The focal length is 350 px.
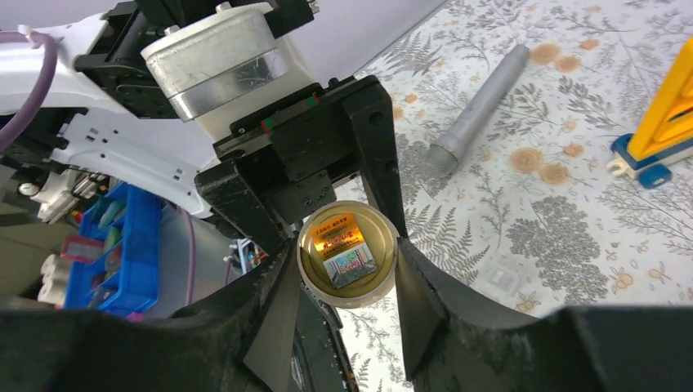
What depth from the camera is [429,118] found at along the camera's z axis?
1.894 feet

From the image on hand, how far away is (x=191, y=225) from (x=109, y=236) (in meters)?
0.227

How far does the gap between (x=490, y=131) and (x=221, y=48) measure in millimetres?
467

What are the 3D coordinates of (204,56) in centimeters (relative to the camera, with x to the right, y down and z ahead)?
(-4.7, -4.6, 11.4)

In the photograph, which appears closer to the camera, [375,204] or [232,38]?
[232,38]

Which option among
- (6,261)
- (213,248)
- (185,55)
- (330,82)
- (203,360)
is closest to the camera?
(203,360)

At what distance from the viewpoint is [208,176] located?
0.162 meters

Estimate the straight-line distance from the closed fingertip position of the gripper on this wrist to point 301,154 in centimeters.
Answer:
6.3

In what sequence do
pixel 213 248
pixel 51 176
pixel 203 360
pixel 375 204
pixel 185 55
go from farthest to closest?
pixel 51 176
pixel 213 248
pixel 375 204
pixel 185 55
pixel 203 360

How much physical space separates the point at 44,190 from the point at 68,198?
3.06 inches

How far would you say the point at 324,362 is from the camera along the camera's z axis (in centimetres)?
48.3

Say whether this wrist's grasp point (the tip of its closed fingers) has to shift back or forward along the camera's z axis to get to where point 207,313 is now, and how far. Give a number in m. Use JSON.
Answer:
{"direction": "back", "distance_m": 0.079}

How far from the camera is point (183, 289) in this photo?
2.313 ft

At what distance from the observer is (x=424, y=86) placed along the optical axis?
61.2 centimetres

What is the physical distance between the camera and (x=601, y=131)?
0.430 meters

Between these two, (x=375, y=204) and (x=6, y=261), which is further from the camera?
(x=6, y=261)

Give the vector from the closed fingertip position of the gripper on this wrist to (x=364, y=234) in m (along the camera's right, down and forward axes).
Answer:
(0.007, -0.004, -0.006)

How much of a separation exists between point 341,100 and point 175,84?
7.7cm

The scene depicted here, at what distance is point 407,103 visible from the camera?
24.28 inches

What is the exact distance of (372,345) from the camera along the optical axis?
0.460 metres

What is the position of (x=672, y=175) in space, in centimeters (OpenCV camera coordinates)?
(33.4, -2.5, 36.2)

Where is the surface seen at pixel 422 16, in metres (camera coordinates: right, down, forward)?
(0.148, -0.371, 0.710)

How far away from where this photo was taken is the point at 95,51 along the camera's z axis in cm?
24.8

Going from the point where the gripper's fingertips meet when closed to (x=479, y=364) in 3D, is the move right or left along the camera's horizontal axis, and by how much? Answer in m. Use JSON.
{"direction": "right", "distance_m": 0.020}

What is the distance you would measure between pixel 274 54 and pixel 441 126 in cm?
47.4

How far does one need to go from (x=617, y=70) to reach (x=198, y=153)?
2.630 ft
